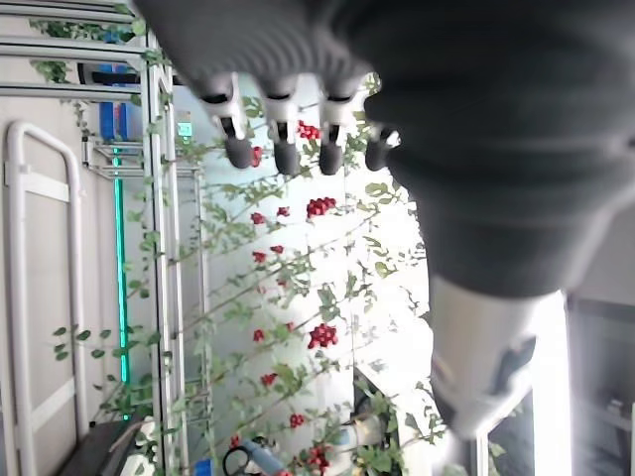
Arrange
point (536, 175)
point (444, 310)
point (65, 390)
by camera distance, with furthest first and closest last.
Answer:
point (65, 390), point (444, 310), point (536, 175)

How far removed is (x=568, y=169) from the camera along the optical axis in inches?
2.41

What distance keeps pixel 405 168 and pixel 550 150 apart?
30mm

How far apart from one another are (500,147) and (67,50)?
1.03m

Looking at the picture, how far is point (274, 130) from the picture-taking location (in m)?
0.17

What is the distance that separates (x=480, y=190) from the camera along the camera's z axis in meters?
0.07

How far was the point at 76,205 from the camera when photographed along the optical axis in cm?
153.7

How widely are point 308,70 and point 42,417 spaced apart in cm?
177.5

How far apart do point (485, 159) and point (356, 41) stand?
0.133 feet

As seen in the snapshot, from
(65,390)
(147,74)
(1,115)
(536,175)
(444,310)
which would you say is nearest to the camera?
(536,175)

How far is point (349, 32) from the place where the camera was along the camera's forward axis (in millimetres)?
74

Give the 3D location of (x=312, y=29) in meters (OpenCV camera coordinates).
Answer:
(-0.003, -0.056, 0.079)

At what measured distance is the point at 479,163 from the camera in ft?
0.22

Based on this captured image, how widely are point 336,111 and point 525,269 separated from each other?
111 mm

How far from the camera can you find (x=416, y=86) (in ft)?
0.22

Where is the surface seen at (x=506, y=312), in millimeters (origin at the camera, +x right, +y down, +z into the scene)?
(47, 15, 81)

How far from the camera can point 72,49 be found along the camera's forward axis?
2.411 ft

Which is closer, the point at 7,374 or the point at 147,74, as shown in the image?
the point at 147,74

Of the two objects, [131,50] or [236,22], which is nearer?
[236,22]

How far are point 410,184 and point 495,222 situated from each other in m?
0.02

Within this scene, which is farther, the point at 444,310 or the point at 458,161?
the point at 444,310

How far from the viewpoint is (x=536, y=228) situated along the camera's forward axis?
0.07m

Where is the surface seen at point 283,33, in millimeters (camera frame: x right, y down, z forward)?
(-11, -57, 81)
